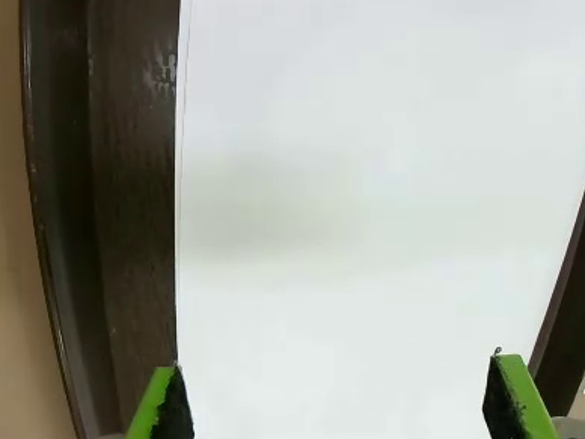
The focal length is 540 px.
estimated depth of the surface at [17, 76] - 155 millimeters.
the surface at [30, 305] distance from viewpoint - 187 millimeters.
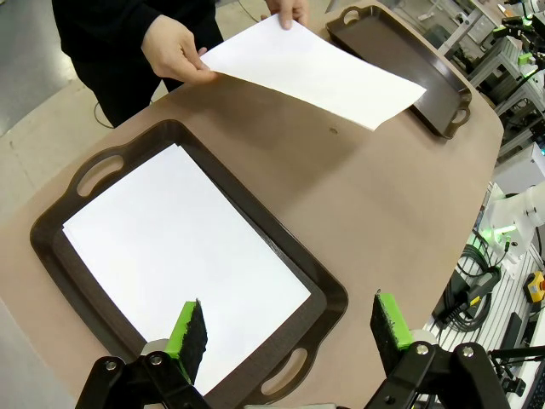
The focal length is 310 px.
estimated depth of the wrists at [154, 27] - 333 millimeters.
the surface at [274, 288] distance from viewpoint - 425 millimeters.
